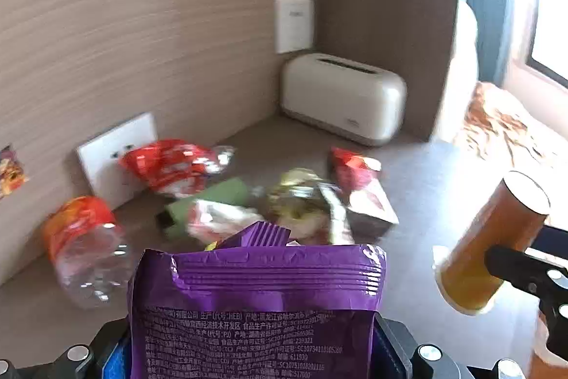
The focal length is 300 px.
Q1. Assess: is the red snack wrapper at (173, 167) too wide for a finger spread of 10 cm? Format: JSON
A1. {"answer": false}

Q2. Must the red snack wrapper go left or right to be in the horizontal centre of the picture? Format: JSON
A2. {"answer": "right"}

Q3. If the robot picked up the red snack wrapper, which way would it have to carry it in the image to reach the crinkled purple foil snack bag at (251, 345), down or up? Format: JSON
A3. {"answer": "down"}

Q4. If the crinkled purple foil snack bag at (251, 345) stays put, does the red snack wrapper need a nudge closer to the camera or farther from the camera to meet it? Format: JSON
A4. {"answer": "closer"}

